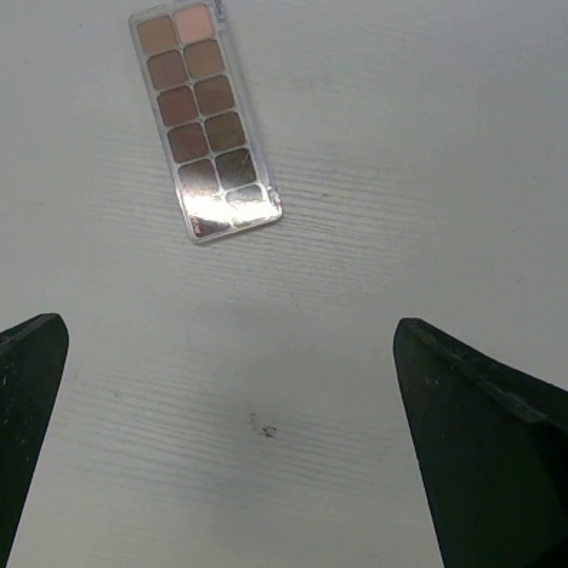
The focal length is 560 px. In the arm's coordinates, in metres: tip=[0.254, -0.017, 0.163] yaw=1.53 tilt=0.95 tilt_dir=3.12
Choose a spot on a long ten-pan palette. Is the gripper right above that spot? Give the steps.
Long ten-pan palette: at (206, 116)
Spot straight below the gripper: (245, 315)
Offset right in the picture ~ -0.022 m
Offset up in the picture ~ 0.106 m
Picture right, in the arm's axes = (cos(yaw), sin(yaw)) = (cos(1.53), sin(1.53)) = (0.041, 0.999)
Picture up, in the arm's axes = (-sin(yaw), cos(yaw)) = (-0.999, 0.041)
Move = offset right * picture right + offset up * picture up = -0.022 * (0.041, 0.999) + 0.106 * (-0.999, 0.041) = (-0.107, -0.018) m
Goal = tip + move = (0.254, -0.017) + (-0.107, -0.018) = (0.147, -0.035) m
Distance to move = sqrt((-0.107)**2 + (-0.018)**2) = 0.109 m
Lined up (within 0.02 m)? 0.109 >= 0.02, so no
